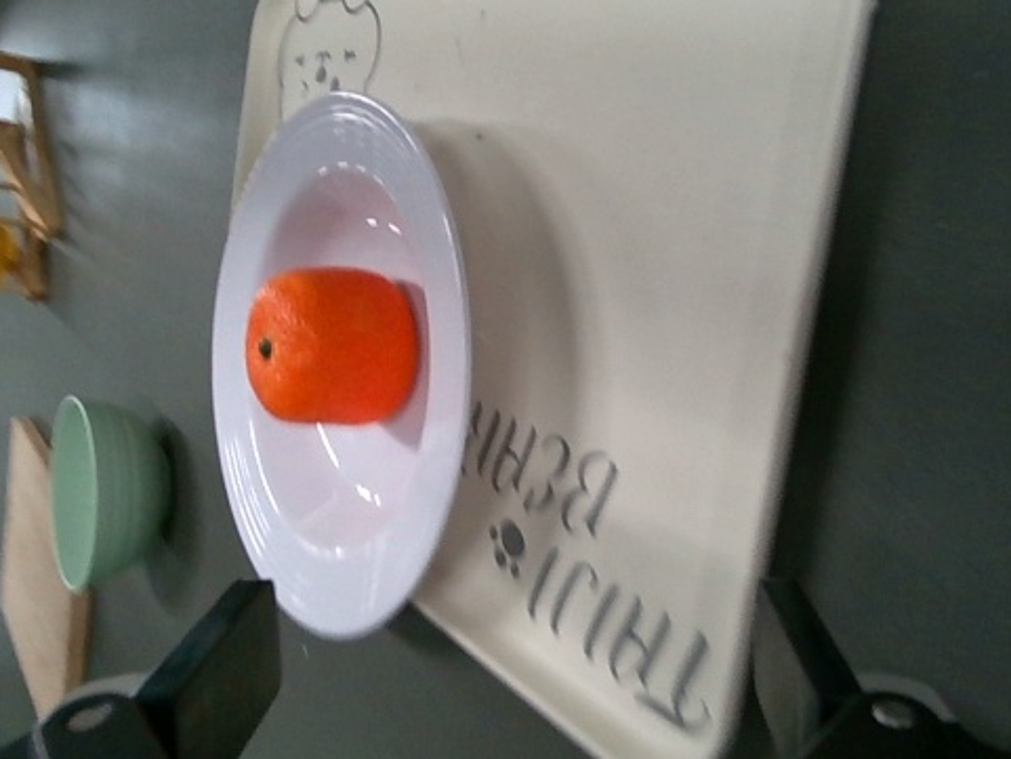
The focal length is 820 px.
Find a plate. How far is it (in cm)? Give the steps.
Pixel: (349, 518)
Edge pixels: (342, 95), (342, 638)
Apparent span = 638 - 95 = 543 px
Actual span ~ 21.0 cm
Distance from the camera = focal length * actual span / apparent span = 820 * 21.0 / 543 = 31.7 cm
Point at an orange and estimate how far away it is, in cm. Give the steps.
Pixel: (335, 345)
Edge pixels: (334, 268), (334, 423)
Apparent span = 423 - 268 = 155 px
Actual span ~ 6.1 cm
Distance from the camera = focal length * actual span / apparent span = 820 * 6.1 / 155 = 32.3 cm
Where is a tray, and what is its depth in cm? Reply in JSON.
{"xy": [675, 192], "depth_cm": 24.4}
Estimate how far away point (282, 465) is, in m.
0.382
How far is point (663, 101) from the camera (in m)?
0.249
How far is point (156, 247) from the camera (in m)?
0.625
